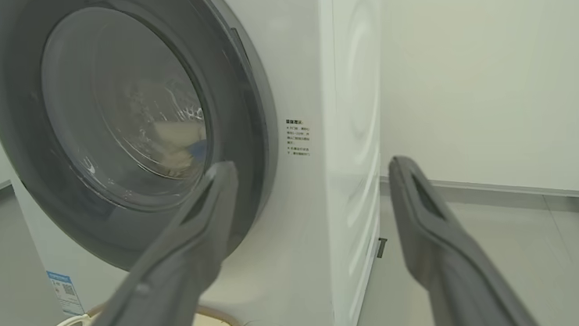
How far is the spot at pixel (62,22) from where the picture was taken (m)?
Roughly 0.512m from the viewpoint.
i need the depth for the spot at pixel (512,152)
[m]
Depth: 1.006m.
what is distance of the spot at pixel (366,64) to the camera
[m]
Its depth is about 0.601m.
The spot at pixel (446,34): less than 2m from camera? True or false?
True.
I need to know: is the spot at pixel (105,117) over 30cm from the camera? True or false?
True.
